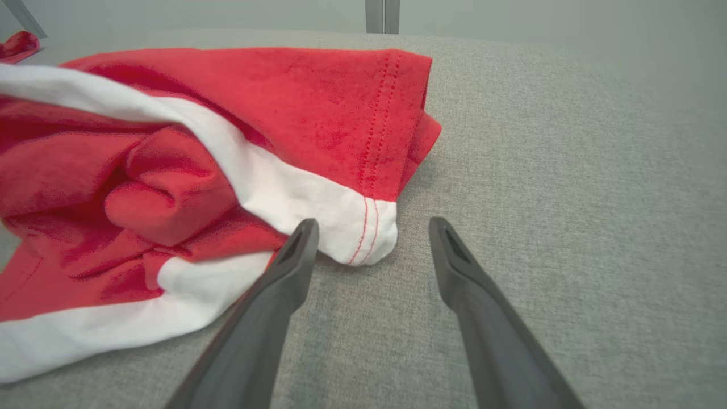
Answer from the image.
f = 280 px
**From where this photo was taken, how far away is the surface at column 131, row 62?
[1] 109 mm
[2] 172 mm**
1

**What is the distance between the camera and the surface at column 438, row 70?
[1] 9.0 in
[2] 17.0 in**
1

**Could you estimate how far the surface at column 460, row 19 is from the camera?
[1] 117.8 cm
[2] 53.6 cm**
2

